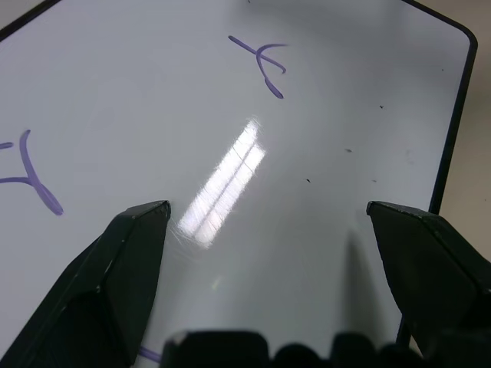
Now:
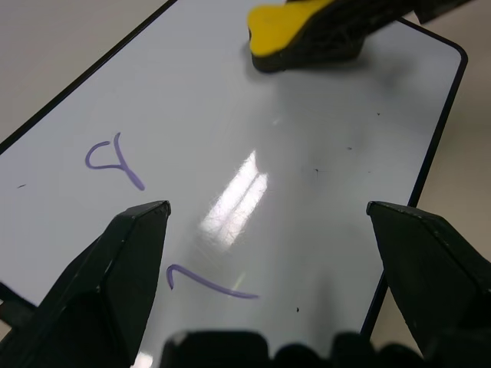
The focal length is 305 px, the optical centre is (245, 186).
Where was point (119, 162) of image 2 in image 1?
[26, 174]
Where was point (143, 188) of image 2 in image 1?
[60, 212]
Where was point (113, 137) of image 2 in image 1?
[19, 137]
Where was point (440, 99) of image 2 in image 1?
[452, 89]
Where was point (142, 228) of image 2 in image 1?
on the gripper
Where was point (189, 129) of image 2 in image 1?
[134, 125]
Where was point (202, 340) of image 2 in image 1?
on the gripper
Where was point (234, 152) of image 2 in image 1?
[196, 157]
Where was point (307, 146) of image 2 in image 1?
[294, 147]
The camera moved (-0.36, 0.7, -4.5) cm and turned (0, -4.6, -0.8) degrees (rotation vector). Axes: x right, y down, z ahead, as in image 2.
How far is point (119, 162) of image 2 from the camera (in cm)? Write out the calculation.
Match in image 1: (26, 174)
Lens distortion: small
Corrected for the turn = (26, 174) rotated by (0, 4.6, 0.8) degrees = (61, 172)
Disparity in x = 61 − 119 = -58 px
Pixels from centre = 61 − 245 = -184 px
Depth = (focal length × move right − pixels from centre × move ahead) ÷ disparity = (305 × (-0.36) − (-184) × (-4.5)) ÷ (-58) = (-109.8 − 828) ÷ (-58) = -937.8 ÷ (-58) = 16.2 cm
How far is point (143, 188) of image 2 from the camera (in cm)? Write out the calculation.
Match in image 1: (60, 212)
Lens distortion: small
Corrected for the turn = (60, 212) rotated by (0, 4.6, 0.8) degrees = (92, 209)
Disparity in x = 92 − 143 = -51 px
Pixels from centre = 92 − 245 = -153 px
Depth = (focal length × move right − pixels from centre × move ahead) ÷ disparity = (305 × (-0.36) − (-153) × (-4.5)) ÷ (-51) = (-109.8 − 688.5) ÷ (-51) = -798.3 ÷ (-51) = 15.7 cm
